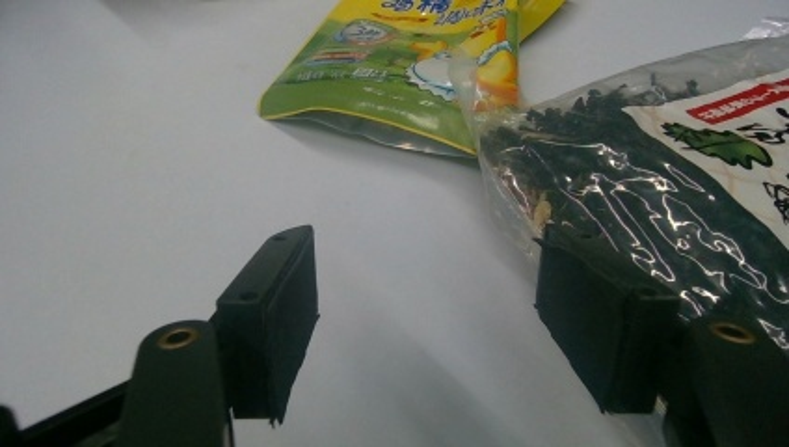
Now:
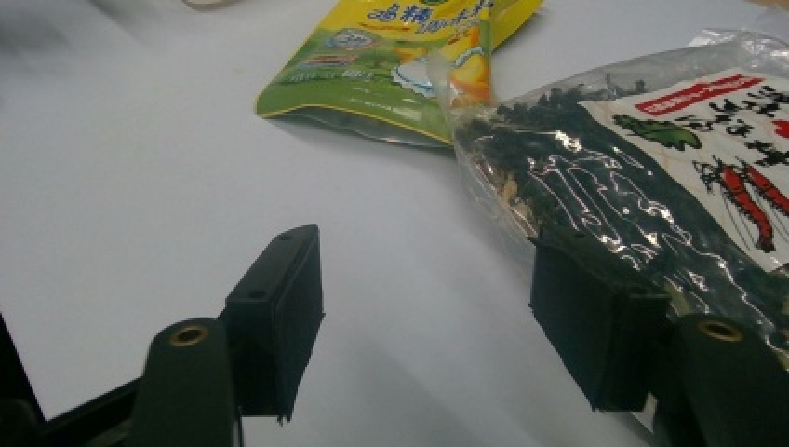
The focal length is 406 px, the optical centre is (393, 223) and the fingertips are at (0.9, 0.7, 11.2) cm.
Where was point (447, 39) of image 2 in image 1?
[470, 32]
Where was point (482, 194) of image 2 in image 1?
[509, 213]
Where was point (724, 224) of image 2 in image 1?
out of view
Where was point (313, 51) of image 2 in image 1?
[322, 45]
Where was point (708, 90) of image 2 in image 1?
[773, 92]
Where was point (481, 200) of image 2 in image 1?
[507, 220]
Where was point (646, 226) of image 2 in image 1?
[709, 263]
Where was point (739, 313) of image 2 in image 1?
out of view
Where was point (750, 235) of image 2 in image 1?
out of view
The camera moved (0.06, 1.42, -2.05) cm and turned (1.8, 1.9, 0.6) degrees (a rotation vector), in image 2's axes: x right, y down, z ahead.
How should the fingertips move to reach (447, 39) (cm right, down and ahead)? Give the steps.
Same point in image 1: (470, 32)
Lens distortion: small
Corrected for the turn = (470, 32) rotated by (-1.8, -1.9, -0.6) degrees = (453, 48)
Parallax in y = 48 - 39 = 9 px, too small to triangulate
Depth by eye: about 24.9 cm
Right of the camera = (x - centre x) * depth / focal length = (447 - 393) * 24.9 / 406 = 3.3 cm
Down from the camera = (y - centre y) * depth / focal length = (39 - 223) * 24.9 / 406 = -11.3 cm
From the fingertips = (right, down, depth) - fingertips = (3.3, -11.3, 24.9) - (0.9, 0.7, 11.2) = (2.4, -12.0, 13.7) cm
Between the fingers? no
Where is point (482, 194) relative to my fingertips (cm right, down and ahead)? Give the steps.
Same point in image 1: (509, 213)
Lens distortion: small
Corrected for the turn = (509, 213) rotated by (-1.8, -1.9, -0.6) degrees = (494, 225)
Parallax in y = 225 - 194 = 31 px
Pixels from centre = 225 - 223 = 2 px
Depth = (focal length * move down - pixels from centre * move ahead) / parallax = (406 * 1.42 - 2 * (-2.05)) / 31 = (576.52 - (-4.1)) / 31 = 580.62 / 31 = 18.7 cm
Right of the camera = (x - centre x) * depth / focal length = (482 - 393) * 18.7 / 406 = 4.1 cm
Down from the camera = (y - centre y) * depth / focal length = (194 - 223) * 18.7 / 406 = -1.3 cm
From the fingertips = (right, down, depth) - fingertips = (4.1, -1.3, 18.7) - (0.9, 0.7, 11.2) = (3.2, -2.0, 7.5) cm
Between the fingers? no
